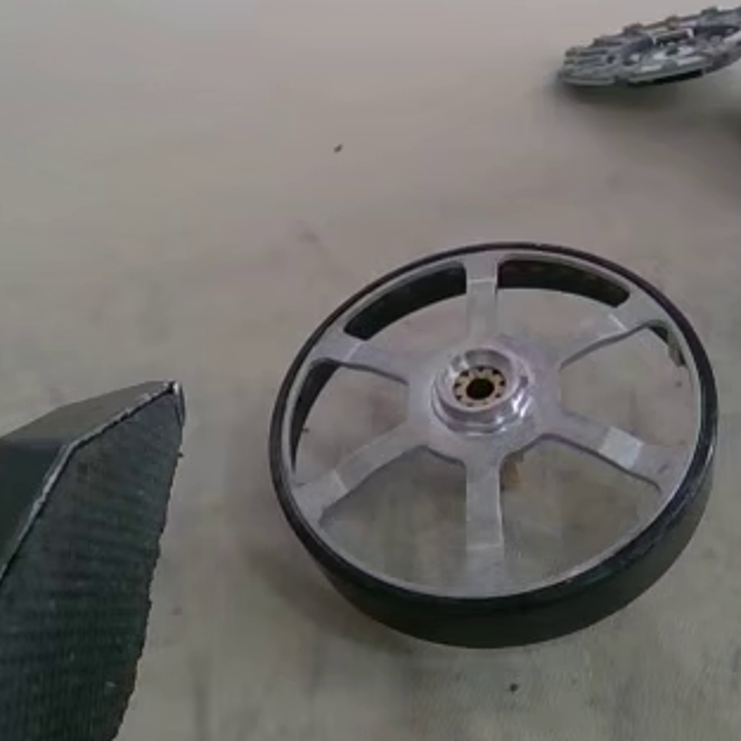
1. If the two objects were slid sideways until they lined up along the camera's line of sight, which would be blocked from view, the wheel or the lid?
The lid
2. To nest the wheel onto the lid, which horizontal direction must the wheel move as the camera sees it: left or right?
Right
3. The lid is not as close as the wheel to which side edge of the photo, left or right?
Left
4. Were both items moved onto the same ray from the camera without changing their distances, which would be the occluded one, the lid or the wheel?
The lid
5. If y counts upward from the bottom of the image, does min(y of the lid, y of the wheel) equal the y of the lid?
No
